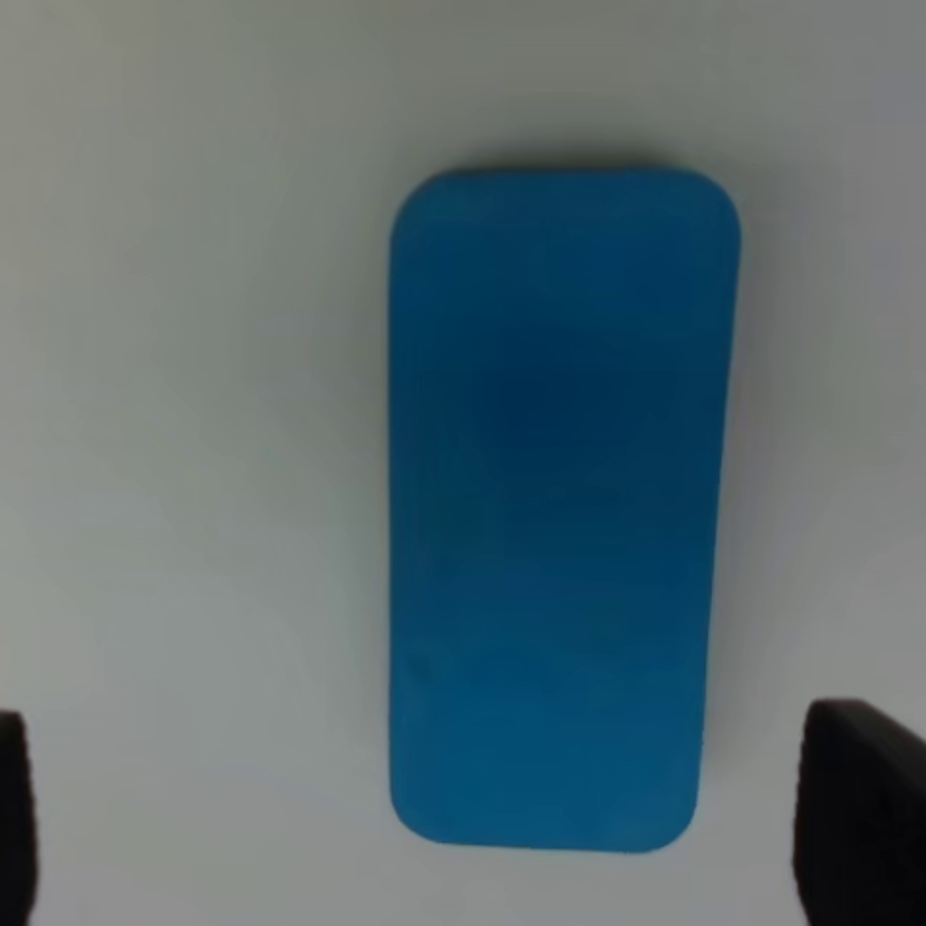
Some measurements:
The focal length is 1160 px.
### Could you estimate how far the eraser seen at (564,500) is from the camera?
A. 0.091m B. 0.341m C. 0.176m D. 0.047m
C

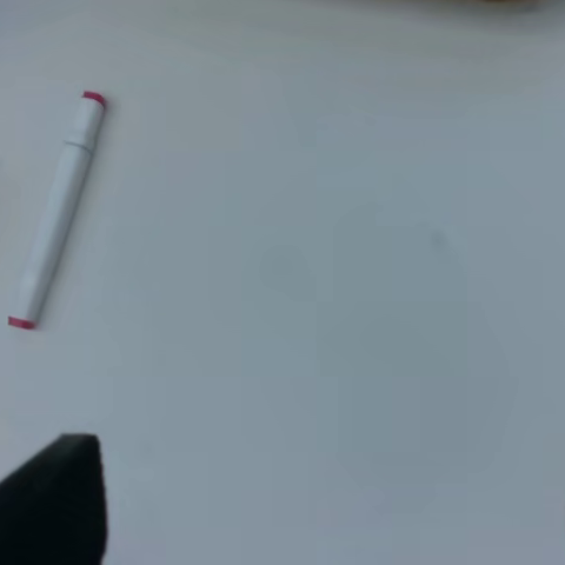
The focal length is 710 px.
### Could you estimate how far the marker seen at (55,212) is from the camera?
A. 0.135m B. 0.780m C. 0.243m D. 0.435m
D

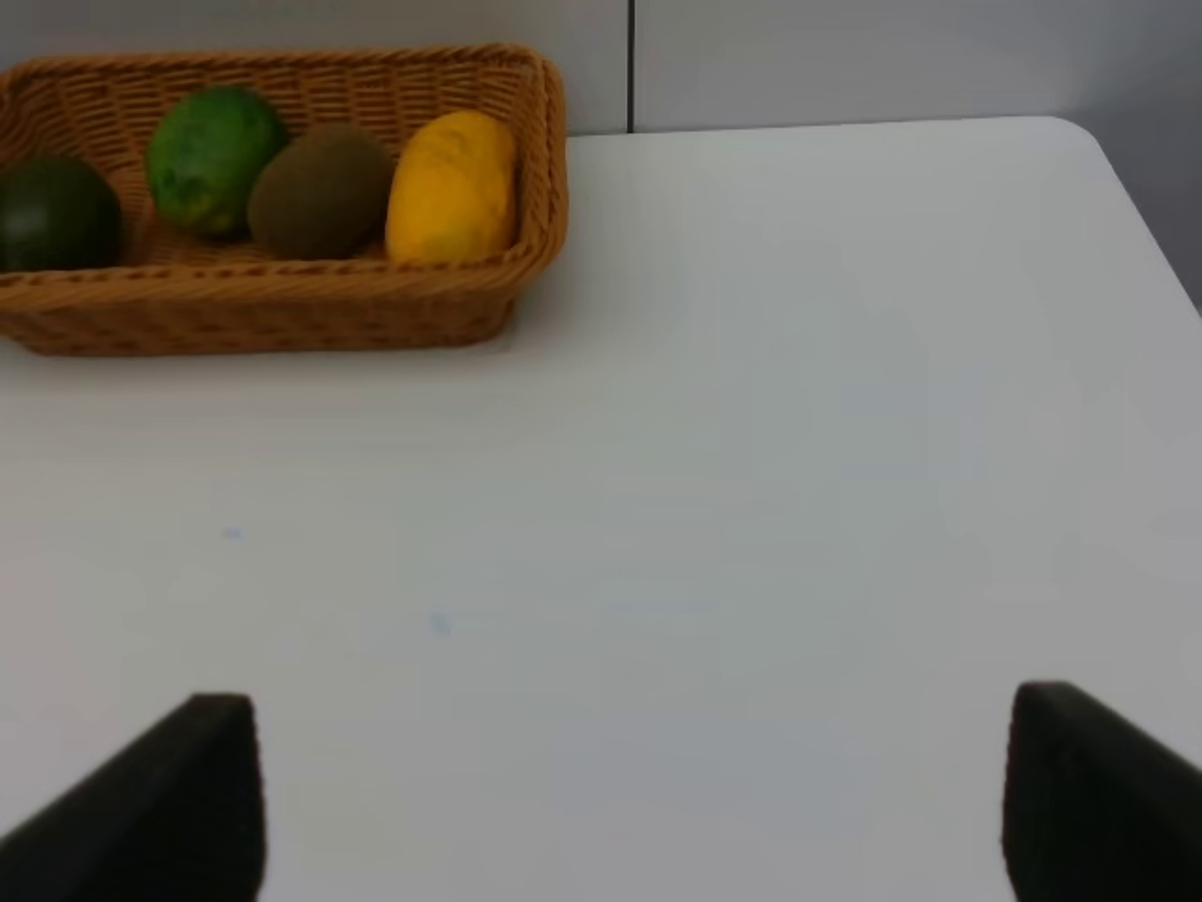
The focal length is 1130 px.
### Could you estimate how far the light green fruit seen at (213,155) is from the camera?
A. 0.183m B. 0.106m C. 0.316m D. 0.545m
D

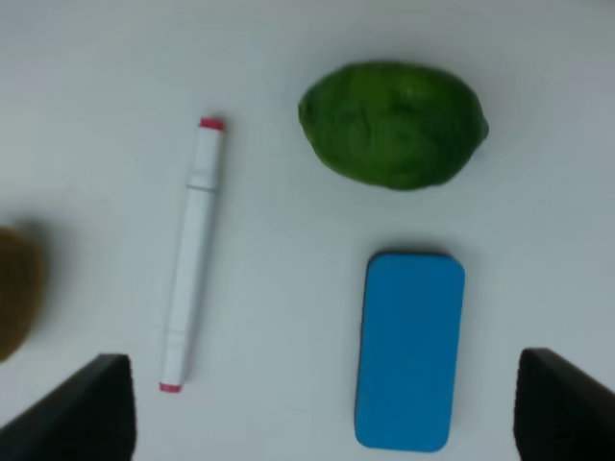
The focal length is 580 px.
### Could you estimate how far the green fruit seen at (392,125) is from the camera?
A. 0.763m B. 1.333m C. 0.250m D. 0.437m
C

